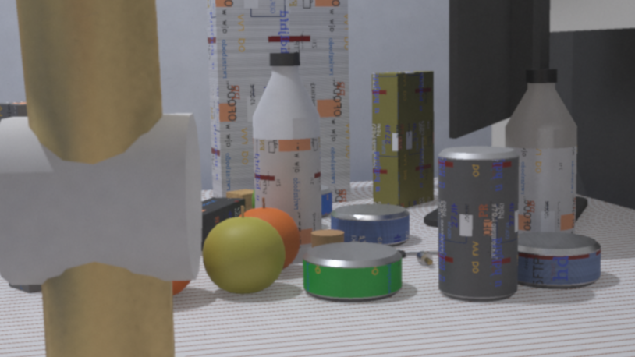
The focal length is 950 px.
the box at x=402, y=138 vs the surface at x=258, y=186, which is further away
a) the box at x=402, y=138 b) the surface at x=258, y=186
a
Camera distance of the surface at x=460, y=125?
a) 23.1 in b) 35.5 in
b
Not the pixel distance, the real one: how far is the plug at x=424, y=258 from the box at x=402, y=138?
a) 89.0 in b) 25.2 in c) 13.4 in d) 47.4 in
c
What distance is the plug at x=424, y=258 from the camera at?
a) 128.5 in b) 35.5 in c) 83.7 in d) 54.5 in
b
I'm wondering how far the surface at x=460, y=125 is from the can at x=558, y=260.
a) 18.0 in b) 6.7 in c) 11.0 in
b
Of the can at x=558, y=260 and the surface at x=260, y=107, which is a longer way from the camera?
a) the surface at x=260, y=107 b) the can at x=558, y=260
a
